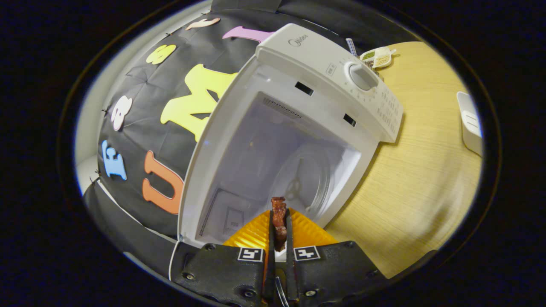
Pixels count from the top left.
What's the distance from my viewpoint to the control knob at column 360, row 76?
Looks like 11 cm.
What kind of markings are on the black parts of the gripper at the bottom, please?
Black and white square markers
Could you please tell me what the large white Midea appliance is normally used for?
Heating food
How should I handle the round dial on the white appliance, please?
Grip it lightly and turn it gently without forcing it.
